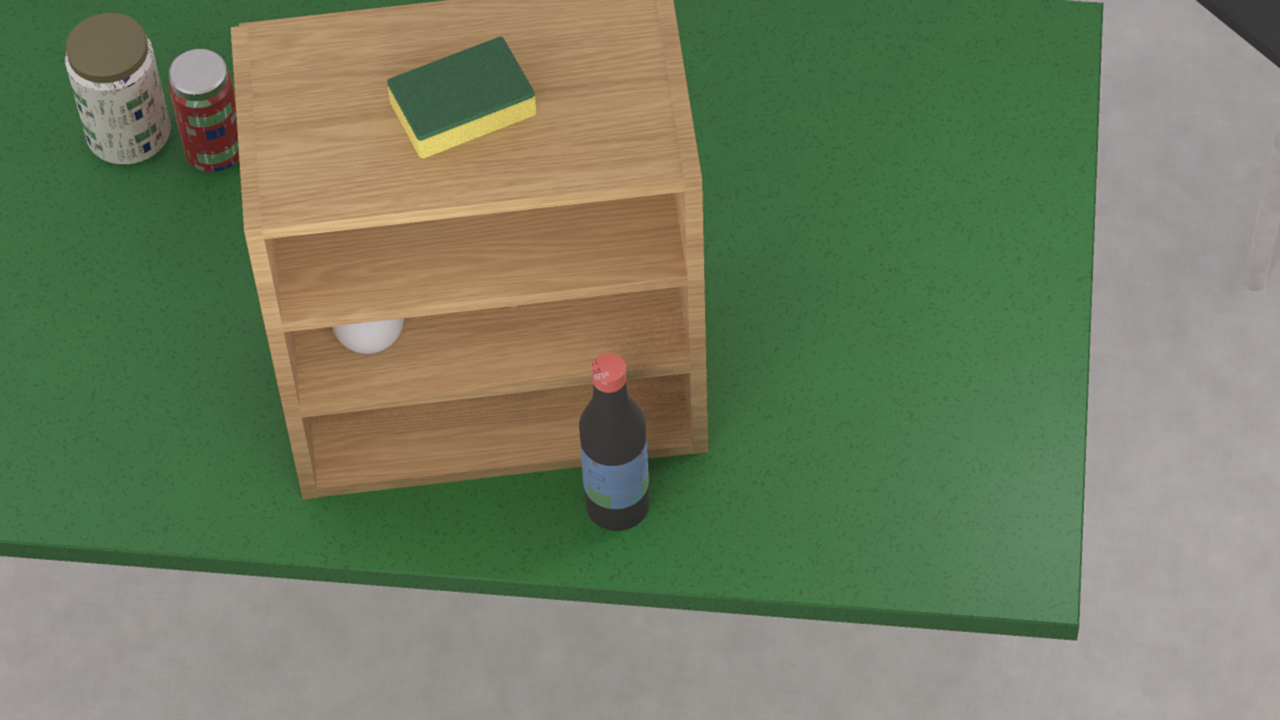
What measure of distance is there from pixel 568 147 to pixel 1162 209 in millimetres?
1665

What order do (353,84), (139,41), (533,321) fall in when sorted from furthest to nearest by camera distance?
(139,41) → (533,321) → (353,84)

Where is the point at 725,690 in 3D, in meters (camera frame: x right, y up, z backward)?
(0.101, -0.389, -3.956)

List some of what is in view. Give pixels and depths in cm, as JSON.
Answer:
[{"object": "bottle", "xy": [613, 450], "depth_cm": 300.0}, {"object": "sponge", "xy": [461, 97], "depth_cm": 281.8}]

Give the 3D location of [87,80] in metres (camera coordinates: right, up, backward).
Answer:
(-0.536, 0.271, -3.259)

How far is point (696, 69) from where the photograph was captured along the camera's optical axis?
341.3cm

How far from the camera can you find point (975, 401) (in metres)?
3.184

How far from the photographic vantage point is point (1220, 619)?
3.989 meters

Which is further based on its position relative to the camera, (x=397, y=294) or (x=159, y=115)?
(x=159, y=115)

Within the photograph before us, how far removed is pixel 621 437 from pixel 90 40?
0.700 metres

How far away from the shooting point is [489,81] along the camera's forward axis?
2.826 meters

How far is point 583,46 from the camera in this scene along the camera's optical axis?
288.3 centimetres

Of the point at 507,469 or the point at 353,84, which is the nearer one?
the point at 353,84

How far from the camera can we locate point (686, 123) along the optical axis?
2.834 m

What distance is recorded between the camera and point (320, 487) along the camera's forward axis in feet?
10.287

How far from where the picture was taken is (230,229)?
3.320 m

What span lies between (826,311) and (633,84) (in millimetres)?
468

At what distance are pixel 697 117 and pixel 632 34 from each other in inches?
19.52
